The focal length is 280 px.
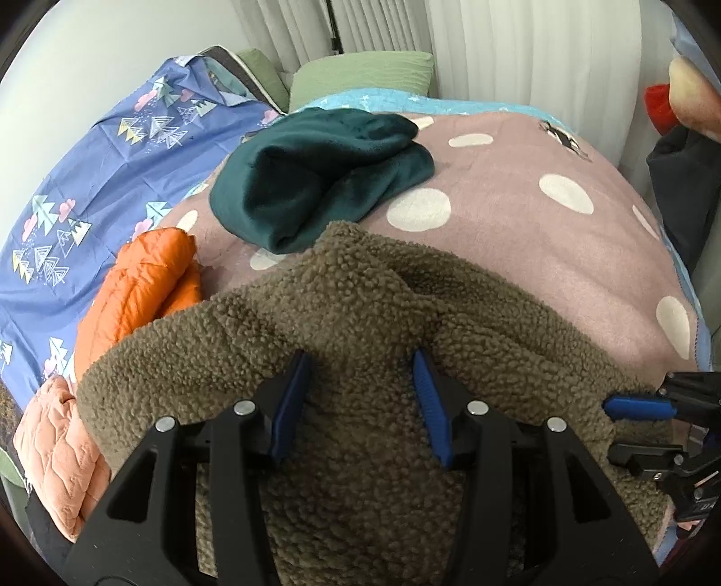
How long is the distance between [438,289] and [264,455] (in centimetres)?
11.1

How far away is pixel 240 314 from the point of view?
124 millimetres

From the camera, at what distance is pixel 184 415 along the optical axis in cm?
8.9

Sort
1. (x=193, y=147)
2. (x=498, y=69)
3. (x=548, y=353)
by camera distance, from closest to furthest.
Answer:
(x=548, y=353)
(x=498, y=69)
(x=193, y=147)

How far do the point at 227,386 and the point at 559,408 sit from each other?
0.152 metres

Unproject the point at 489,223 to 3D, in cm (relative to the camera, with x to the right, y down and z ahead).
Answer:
(12.6, -6.2, 24.6)

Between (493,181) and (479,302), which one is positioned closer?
(479,302)

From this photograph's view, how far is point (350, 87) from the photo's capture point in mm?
718

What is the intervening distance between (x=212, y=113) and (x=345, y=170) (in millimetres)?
835

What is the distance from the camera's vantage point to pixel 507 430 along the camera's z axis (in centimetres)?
6.6

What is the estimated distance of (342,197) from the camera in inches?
10.78

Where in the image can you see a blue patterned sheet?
[89,171]

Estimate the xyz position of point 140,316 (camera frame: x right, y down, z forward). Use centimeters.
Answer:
(-22.7, 3.0, 21.7)

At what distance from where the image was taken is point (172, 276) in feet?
0.865

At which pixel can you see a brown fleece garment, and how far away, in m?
(360, 324), 0.119 m

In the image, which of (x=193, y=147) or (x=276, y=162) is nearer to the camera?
(x=276, y=162)

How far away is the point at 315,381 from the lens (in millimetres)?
114

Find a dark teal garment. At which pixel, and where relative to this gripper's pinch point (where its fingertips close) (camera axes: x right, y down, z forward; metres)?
(315, 180), offset (-0.045, -0.139, 0.125)

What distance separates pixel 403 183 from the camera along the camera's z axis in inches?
11.67

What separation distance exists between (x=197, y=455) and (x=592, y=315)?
265mm

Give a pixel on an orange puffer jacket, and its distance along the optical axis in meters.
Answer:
(139, 279), 0.233 meters
